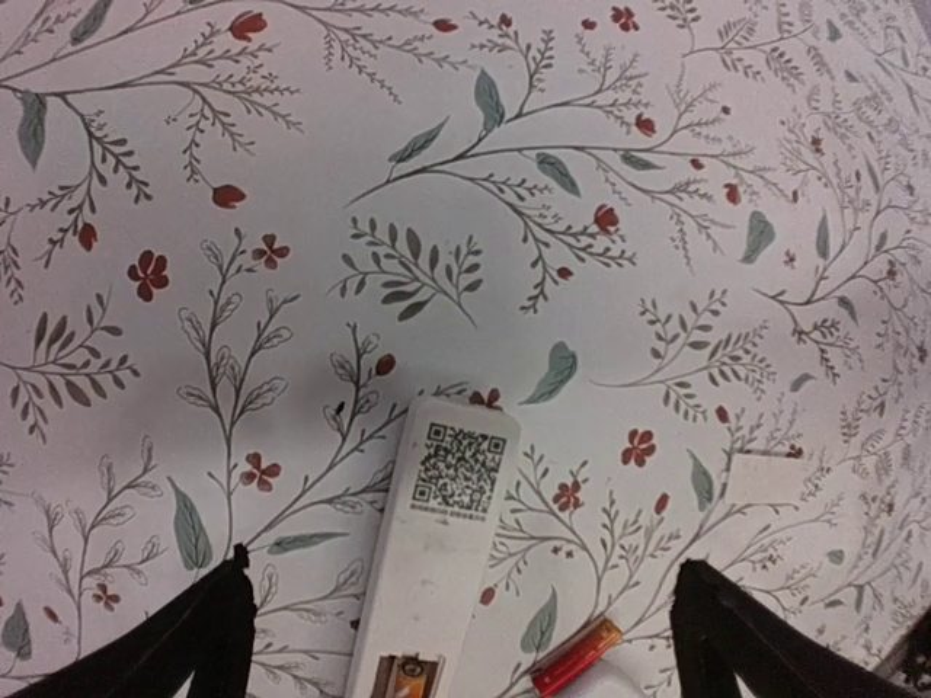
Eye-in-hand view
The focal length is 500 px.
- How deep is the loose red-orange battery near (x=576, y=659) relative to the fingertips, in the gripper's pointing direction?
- The loose red-orange battery near (x=576, y=659) is 38 millimetres ahead.
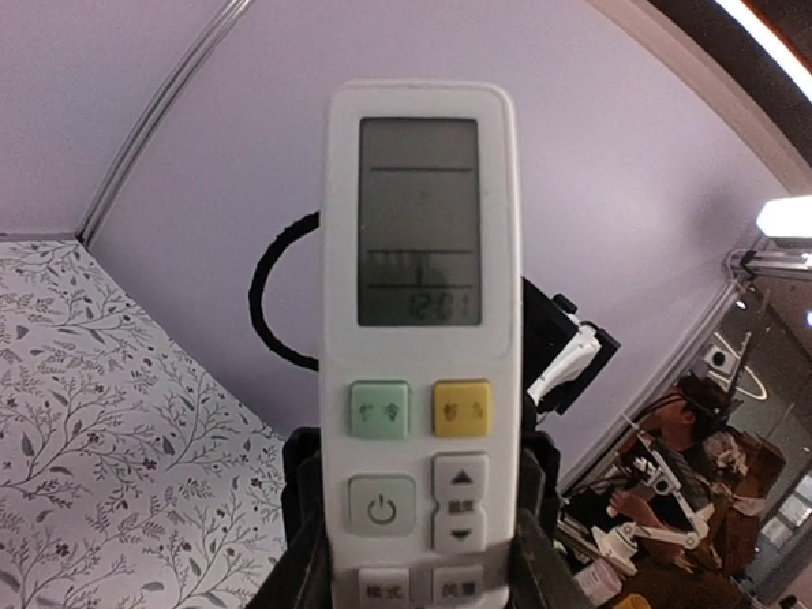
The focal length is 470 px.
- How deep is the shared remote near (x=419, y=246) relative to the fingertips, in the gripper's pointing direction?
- The shared remote near (x=419, y=246) is 10 millimetres ahead.
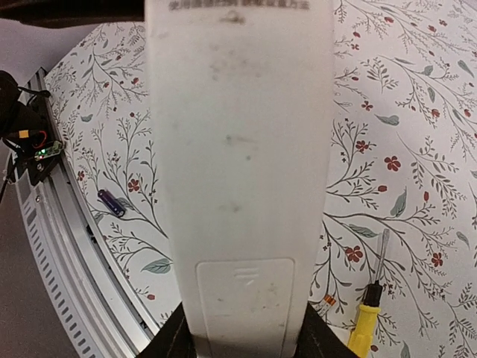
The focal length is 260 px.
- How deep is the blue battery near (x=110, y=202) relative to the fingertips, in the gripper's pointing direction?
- The blue battery near (x=110, y=202) is 158 millimetres ahead.
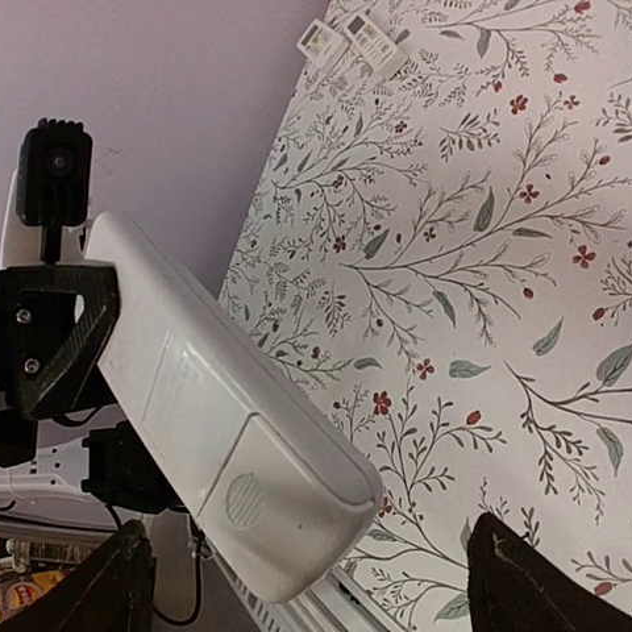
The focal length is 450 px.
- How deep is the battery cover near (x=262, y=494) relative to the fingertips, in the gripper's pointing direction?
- The battery cover near (x=262, y=494) is 9 millimetres ahead.
